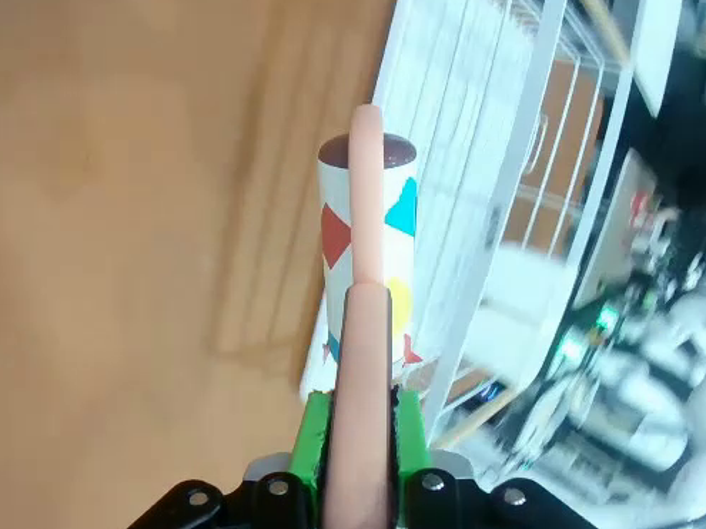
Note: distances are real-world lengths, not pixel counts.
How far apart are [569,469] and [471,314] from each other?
15.845ft

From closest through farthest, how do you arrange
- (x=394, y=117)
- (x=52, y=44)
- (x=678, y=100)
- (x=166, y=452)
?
(x=52, y=44)
(x=166, y=452)
(x=394, y=117)
(x=678, y=100)

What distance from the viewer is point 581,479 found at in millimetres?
4293

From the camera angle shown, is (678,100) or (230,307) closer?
(230,307)

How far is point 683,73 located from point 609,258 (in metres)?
3.475

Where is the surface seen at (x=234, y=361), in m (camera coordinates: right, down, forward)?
(-0.095, 0.077, 0.401)

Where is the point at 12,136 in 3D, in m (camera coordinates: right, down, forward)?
(-0.169, -0.065, 0.213)

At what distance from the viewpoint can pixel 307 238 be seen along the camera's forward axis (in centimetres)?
41.8

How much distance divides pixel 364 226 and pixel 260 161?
19.5cm

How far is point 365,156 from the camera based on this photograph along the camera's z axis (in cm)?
17.2

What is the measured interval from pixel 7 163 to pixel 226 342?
0.713ft

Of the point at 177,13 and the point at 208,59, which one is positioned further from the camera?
the point at 208,59

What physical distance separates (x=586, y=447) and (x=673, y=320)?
13.214ft

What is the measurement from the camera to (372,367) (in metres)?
0.150

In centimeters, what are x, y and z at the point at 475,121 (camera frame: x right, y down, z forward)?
(13.8, -16.2, 55.8)

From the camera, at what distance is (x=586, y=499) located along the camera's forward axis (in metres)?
4.189

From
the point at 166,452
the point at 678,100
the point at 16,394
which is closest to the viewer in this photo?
the point at 16,394

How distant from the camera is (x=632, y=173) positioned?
6.129ft

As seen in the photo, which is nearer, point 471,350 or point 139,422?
point 139,422

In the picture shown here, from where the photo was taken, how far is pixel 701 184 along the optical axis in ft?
12.909

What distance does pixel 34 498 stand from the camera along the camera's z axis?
0.932 ft

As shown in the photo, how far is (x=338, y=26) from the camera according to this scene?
353 mm

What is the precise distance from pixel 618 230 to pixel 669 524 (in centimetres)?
146.0
